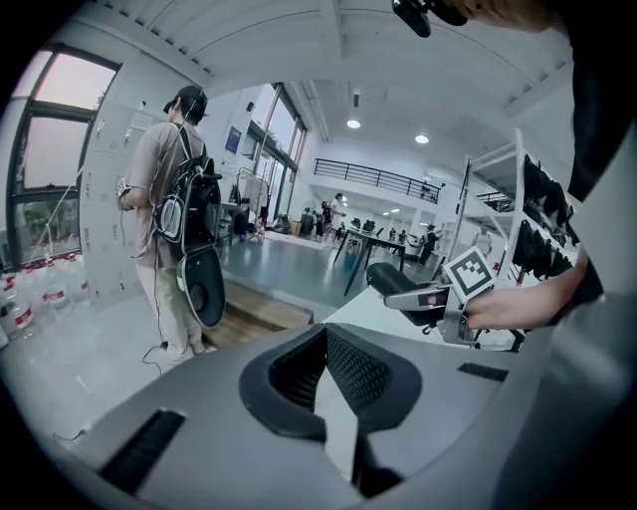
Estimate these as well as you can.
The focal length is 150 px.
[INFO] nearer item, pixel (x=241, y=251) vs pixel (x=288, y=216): pixel (x=241, y=251)
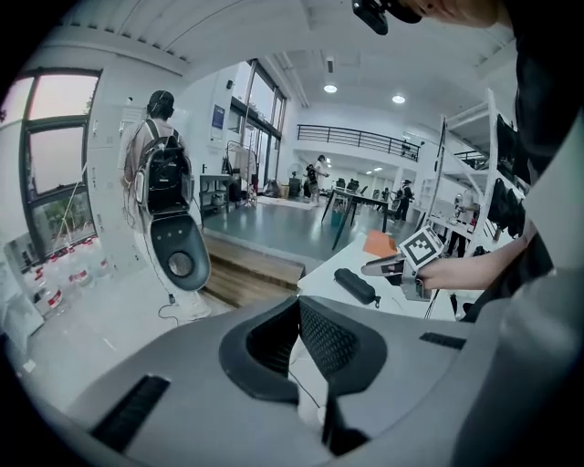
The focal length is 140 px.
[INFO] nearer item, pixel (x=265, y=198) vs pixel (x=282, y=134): pixel (x=265, y=198)
